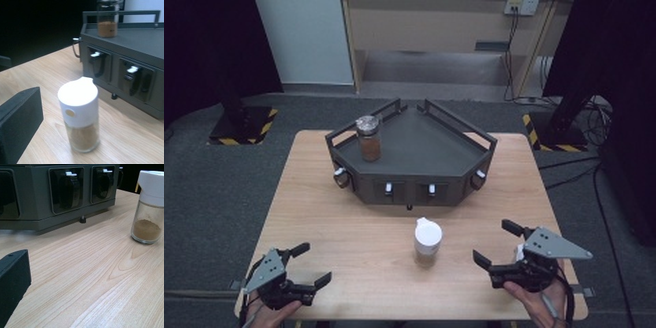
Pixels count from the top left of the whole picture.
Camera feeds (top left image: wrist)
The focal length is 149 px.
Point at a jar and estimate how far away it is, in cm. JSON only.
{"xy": [79, 113], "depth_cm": 22.1}
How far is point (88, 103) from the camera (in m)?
0.218
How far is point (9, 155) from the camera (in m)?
0.062
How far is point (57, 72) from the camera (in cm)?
53.8
